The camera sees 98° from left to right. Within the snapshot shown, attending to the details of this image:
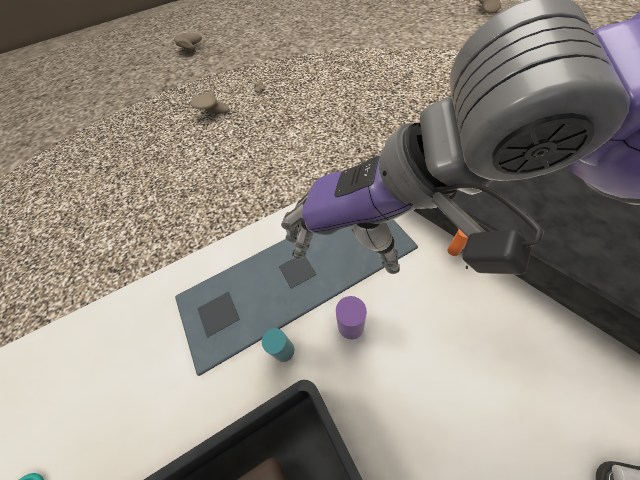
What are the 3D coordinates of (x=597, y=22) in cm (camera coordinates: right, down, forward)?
(116.0, -90.9, 115.7)

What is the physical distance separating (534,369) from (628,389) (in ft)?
0.48

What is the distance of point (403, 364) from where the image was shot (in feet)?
1.75

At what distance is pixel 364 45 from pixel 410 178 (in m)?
1.35

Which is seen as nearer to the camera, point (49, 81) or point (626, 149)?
point (626, 149)

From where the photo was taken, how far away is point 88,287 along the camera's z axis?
700mm

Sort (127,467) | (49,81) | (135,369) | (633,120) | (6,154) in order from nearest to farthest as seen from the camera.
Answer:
(633,120), (127,467), (135,369), (6,154), (49,81)

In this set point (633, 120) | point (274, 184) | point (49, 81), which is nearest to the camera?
point (633, 120)

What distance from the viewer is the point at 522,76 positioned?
12.4 centimetres

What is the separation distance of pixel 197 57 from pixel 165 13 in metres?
0.71

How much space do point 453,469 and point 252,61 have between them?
1524mm

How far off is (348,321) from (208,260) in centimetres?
40.6

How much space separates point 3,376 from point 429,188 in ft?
3.01

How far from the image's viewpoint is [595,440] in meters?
0.45

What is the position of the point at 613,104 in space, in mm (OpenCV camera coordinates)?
(124, -57, 117)

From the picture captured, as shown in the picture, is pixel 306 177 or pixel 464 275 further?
pixel 306 177

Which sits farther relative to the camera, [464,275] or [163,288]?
[163,288]

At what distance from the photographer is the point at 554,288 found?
54.8 centimetres

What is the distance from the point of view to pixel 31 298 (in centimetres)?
69.8

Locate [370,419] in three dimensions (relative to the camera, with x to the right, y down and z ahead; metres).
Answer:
(0.090, 0.319, 0.492)

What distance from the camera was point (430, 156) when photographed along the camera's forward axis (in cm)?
17.7

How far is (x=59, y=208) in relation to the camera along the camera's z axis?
33.97 inches

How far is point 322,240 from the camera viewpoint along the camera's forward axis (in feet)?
2.28
